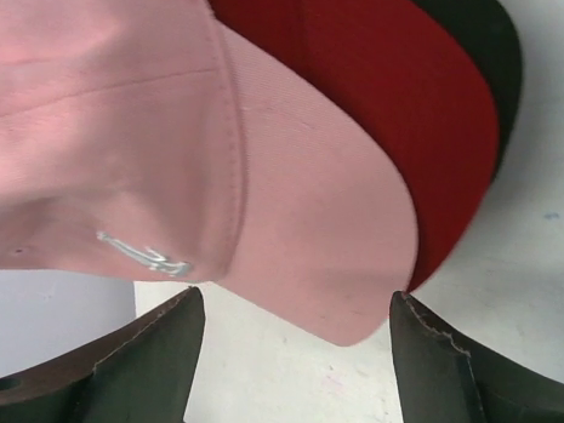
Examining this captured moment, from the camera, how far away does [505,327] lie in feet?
0.802

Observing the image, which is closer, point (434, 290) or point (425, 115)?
point (425, 115)

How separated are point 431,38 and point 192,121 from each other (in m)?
0.089

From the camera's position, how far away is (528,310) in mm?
233

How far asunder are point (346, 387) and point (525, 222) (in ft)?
0.652

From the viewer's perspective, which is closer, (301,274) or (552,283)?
(301,274)

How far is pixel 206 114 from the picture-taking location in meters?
0.179

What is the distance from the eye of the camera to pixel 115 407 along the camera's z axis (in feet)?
0.282

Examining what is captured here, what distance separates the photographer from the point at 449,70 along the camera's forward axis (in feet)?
0.538

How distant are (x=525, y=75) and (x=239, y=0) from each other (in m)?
0.146

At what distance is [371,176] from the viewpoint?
0.177 m

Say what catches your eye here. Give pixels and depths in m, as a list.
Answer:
- red brim (376, 84): 0.169 m
- pink brim (328, 278): 0.195 m

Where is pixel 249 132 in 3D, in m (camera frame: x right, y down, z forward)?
(-0.012, -0.029, 0.182)

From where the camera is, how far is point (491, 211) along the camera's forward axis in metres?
0.249

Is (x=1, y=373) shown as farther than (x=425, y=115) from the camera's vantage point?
Yes

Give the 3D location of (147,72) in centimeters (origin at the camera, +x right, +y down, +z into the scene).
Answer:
(-4.6, -4.7, 17.0)

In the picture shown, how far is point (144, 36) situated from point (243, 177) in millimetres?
58

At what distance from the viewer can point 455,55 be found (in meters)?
0.162
